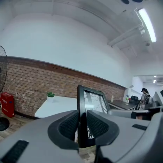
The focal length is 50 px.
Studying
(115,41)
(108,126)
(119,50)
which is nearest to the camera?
(108,126)

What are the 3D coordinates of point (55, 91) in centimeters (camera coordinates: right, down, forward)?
(-60.4, 23.6, 114.0)

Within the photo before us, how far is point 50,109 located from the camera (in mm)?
543

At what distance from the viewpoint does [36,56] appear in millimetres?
866

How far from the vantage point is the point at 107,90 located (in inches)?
68.46

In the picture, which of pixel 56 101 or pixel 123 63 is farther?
pixel 123 63

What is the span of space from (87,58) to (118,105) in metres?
1.520

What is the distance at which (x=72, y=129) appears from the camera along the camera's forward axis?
0.077 metres

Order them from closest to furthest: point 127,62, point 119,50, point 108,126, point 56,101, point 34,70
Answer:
point 108,126 → point 56,101 → point 34,70 → point 119,50 → point 127,62

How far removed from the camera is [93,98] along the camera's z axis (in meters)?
0.146

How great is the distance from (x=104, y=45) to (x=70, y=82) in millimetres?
1638

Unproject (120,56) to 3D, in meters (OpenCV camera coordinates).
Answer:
(1.680, -1.118, 1.874)

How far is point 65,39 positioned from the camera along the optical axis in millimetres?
1075

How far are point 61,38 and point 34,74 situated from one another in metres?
1.037

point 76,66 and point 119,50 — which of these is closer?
point 76,66

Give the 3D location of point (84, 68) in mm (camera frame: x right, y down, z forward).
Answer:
(63, -326, 1258)

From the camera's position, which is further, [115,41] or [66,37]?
[115,41]

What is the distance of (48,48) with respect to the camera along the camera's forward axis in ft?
3.101

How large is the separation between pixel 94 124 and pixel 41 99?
4.528 ft

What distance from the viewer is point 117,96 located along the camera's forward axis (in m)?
2.015

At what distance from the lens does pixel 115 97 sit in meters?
1.943

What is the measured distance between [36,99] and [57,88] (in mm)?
583

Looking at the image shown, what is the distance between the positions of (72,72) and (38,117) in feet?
3.636
